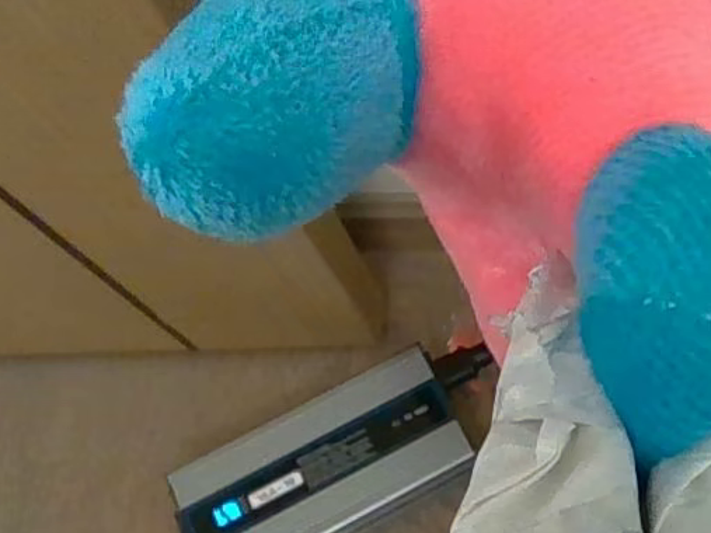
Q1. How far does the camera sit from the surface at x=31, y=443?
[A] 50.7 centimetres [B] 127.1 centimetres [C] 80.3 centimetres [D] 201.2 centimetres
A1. C

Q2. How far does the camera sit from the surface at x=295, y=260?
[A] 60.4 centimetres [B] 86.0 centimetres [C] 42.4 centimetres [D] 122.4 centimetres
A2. A

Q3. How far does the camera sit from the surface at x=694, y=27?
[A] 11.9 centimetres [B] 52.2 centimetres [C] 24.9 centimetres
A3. A

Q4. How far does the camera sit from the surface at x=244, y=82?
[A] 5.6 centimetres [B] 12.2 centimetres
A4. B

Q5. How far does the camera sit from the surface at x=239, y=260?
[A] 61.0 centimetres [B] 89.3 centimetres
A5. A

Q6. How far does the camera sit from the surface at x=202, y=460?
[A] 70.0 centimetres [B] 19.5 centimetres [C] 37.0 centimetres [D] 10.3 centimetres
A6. A

